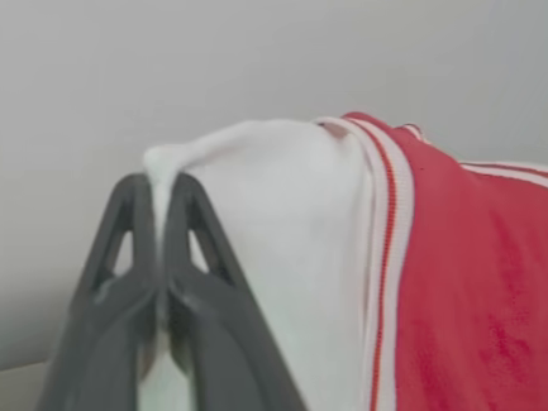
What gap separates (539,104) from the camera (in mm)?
678

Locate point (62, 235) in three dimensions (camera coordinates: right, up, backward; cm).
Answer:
(-19.1, -2.9, -55.3)

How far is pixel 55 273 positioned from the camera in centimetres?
58.4

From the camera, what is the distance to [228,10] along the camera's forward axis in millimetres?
449

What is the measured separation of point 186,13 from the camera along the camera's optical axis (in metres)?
0.437

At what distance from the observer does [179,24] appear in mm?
441

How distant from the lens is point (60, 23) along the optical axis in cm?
40.2

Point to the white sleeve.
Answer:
(291, 243)

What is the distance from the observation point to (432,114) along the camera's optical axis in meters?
0.626

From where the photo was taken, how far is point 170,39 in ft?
1.469
